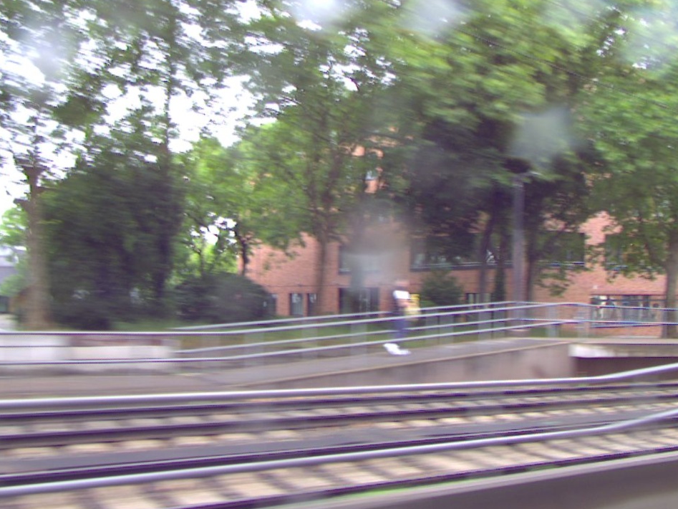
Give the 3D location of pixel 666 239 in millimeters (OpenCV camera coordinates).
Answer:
(14728, -566, 34720)

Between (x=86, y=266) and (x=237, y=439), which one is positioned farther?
(x=86, y=266)

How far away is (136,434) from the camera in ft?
26.4

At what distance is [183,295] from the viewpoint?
25.3 m

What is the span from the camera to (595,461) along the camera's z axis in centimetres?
822

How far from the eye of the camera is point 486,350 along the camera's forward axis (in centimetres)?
1603

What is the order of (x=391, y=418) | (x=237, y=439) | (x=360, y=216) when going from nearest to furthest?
(x=237, y=439)
(x=391, y=418)
(x=360, y=216)

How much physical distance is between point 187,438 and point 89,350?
16.8ft

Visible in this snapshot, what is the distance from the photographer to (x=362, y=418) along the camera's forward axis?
10.2m

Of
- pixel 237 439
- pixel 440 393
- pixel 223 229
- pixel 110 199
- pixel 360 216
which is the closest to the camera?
pixel 237 439

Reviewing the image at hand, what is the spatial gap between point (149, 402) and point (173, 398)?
415mm

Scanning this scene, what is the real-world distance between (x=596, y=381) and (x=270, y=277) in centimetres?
4963

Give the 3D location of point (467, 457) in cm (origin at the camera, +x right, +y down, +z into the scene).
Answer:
(144, 222, 813)

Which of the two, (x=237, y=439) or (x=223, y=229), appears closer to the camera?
(x=237, y=439)

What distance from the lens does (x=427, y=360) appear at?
48.9 feet

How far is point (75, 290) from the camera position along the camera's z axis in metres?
24.3

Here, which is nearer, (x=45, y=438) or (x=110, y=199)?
(x=45, y=438)

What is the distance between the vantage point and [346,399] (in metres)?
12.1

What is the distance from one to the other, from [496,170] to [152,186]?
40.2 ft

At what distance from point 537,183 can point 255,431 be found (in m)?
18.5

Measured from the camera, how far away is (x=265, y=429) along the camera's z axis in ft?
29.5

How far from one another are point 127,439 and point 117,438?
11 centimetres

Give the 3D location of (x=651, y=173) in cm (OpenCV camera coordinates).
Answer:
(944, -232, 2346)
